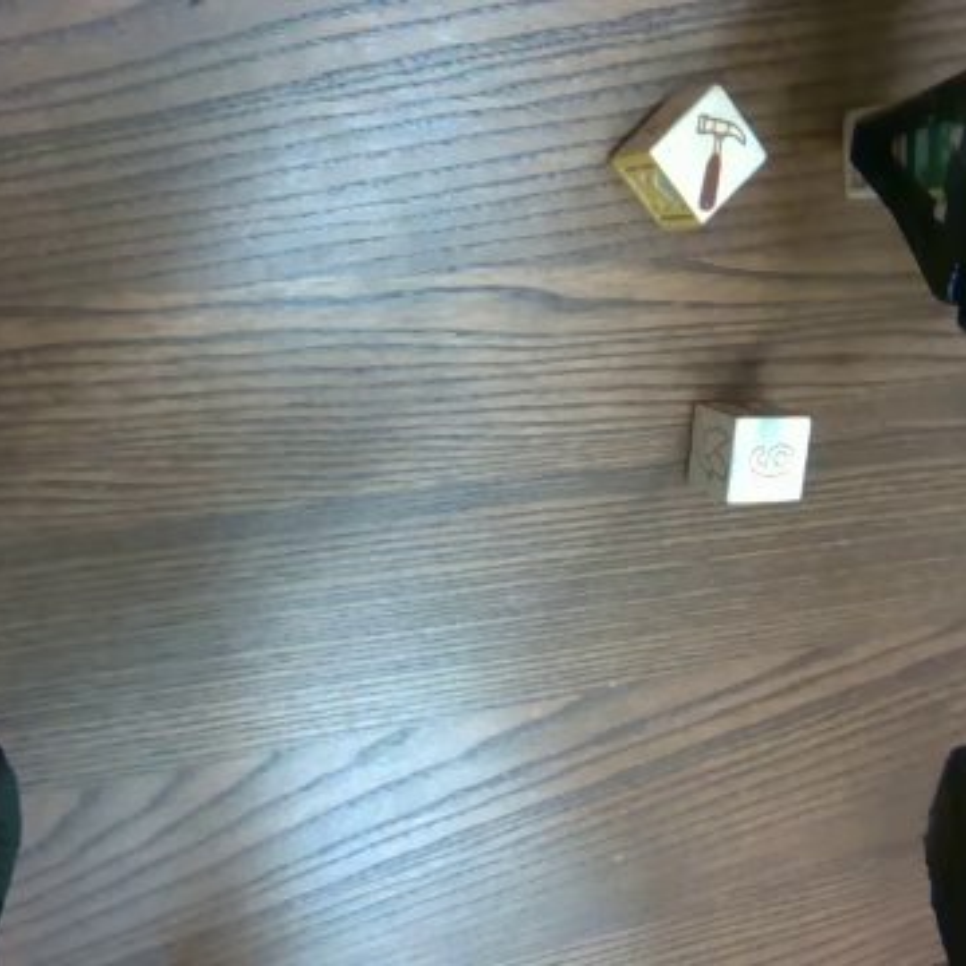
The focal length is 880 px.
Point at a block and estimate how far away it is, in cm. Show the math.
Location: (690, 156)
Edge pixels: (638, 199), (741, 117)
Apparent size = √((741 - 638)² + (199 - 117)²) = 132 px
True size ≈ 3.9 cm
Distance from the camera = focal length · true size / apparent size = 880 · 3.9 / 132 = 26.0 cm
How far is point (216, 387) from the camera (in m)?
0.28
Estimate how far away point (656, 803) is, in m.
0.37
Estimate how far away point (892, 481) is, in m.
0.35
